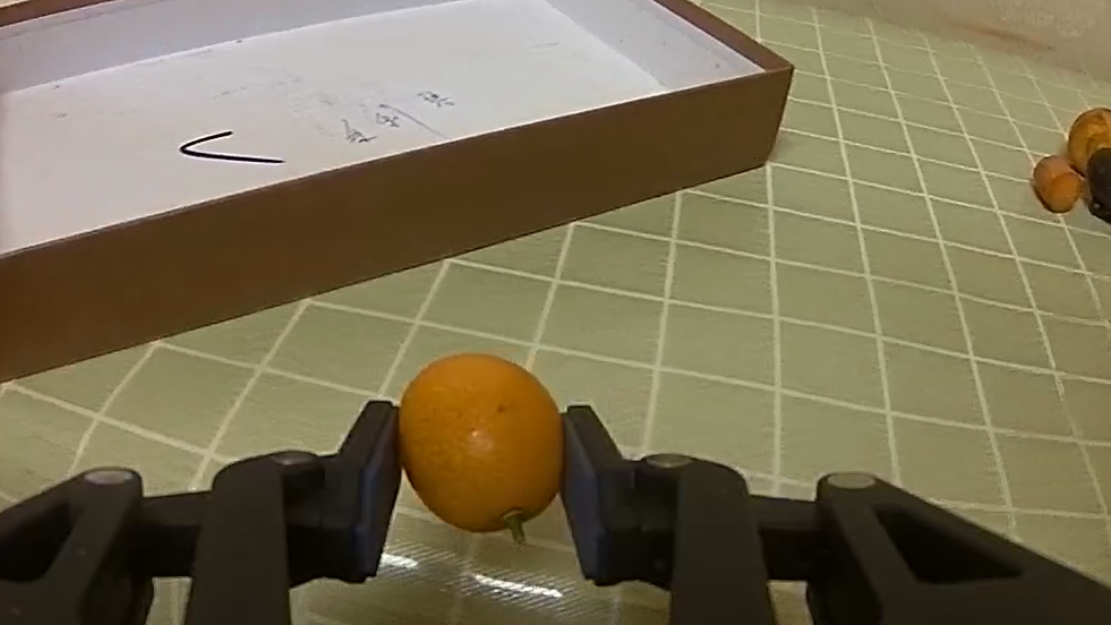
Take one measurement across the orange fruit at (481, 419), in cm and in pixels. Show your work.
Real span ≈ 3.2 cm
Edge pixels: (481, 353), (481, 531)
Apparent span = 531 − 353 = 178 px
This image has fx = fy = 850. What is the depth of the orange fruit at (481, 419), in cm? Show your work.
Distance from the camera = focal length × real span / apparent span = 850 × 3.2 / 178 = 15.3 cm
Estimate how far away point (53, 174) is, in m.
0.32
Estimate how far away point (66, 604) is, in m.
0.07
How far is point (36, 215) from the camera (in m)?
0.30
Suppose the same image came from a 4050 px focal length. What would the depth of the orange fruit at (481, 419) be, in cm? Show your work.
Distance from the camera = focal length × real span / apparent span = 4050 × 3.2 / 178 = 72.8 cm
